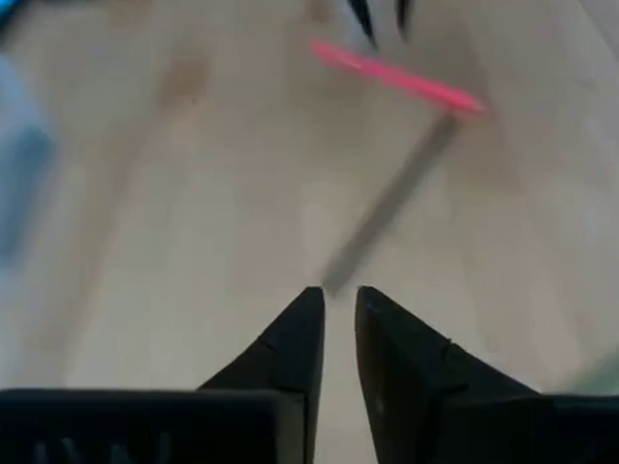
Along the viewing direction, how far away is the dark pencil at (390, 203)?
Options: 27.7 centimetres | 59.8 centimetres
27.7 centimetres
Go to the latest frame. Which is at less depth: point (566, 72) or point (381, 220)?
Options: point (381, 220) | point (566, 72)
point (381, 220)
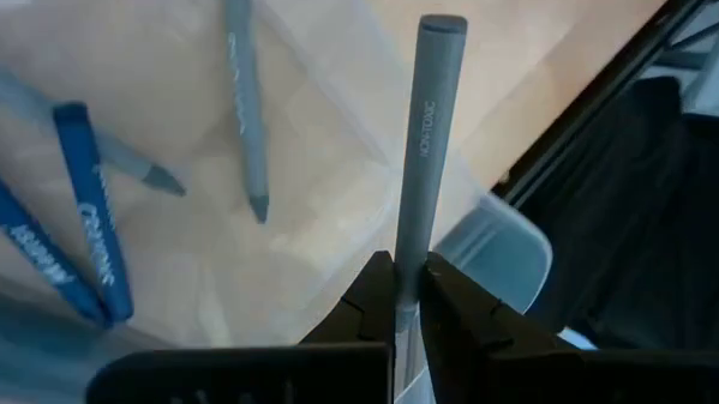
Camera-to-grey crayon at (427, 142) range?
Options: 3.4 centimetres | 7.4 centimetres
7.4 centimetres
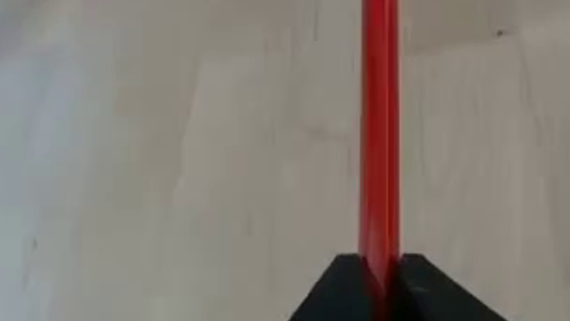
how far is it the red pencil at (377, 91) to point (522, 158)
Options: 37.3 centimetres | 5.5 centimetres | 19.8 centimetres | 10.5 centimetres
10.5 centimetres
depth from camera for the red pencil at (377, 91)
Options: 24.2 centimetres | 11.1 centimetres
11.1 centimetres
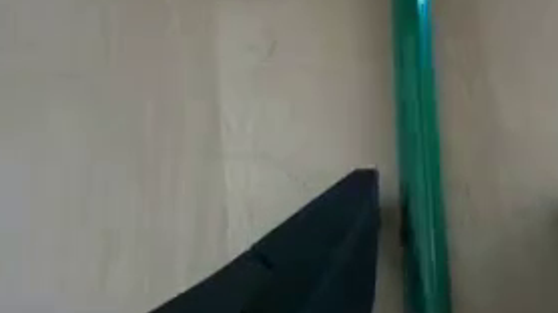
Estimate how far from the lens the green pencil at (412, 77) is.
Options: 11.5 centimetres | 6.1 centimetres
11.5 centimetres
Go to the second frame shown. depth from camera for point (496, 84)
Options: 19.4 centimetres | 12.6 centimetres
19.4 centimetres
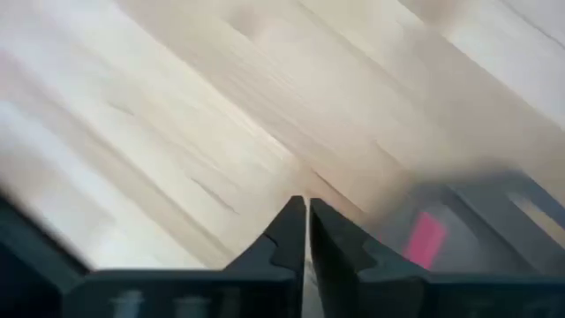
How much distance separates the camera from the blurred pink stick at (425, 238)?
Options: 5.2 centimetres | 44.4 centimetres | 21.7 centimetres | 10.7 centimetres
21.7 centimetres
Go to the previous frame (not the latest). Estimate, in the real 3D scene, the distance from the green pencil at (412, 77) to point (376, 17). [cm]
1.7 centimetres.
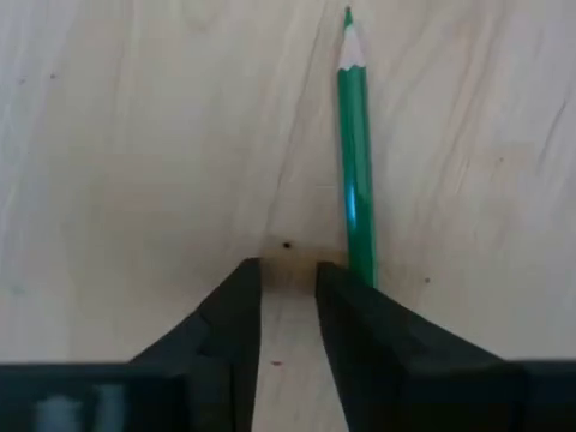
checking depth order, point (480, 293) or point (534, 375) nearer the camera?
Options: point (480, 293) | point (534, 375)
point (534, 375)
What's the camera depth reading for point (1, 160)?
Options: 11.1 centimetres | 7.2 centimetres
7.2 centimetres
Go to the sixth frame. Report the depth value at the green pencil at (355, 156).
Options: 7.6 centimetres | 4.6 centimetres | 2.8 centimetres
7.6 centimetres
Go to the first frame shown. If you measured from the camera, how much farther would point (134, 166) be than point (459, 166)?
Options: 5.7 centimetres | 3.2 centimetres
5.7 centimetres
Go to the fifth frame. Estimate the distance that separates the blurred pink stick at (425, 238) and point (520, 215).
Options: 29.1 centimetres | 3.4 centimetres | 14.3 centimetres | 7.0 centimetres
7.0 centimetres
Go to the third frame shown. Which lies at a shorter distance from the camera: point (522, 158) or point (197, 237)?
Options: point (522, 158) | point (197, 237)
point (522, 158)
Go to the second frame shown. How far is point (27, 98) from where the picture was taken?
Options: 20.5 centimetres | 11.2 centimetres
11.2 centimetres
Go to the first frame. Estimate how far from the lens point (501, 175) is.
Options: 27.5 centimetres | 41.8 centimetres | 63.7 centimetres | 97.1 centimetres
27.5 centimetres
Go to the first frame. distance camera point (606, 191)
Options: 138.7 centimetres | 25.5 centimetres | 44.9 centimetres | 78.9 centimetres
25.5 centimetres
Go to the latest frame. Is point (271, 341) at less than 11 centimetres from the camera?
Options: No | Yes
Yes
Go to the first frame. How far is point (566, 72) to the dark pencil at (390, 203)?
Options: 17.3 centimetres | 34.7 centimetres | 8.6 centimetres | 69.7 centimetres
17.3 centimetres
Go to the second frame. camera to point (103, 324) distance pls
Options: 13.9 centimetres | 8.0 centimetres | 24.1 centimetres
13.9 centimetres
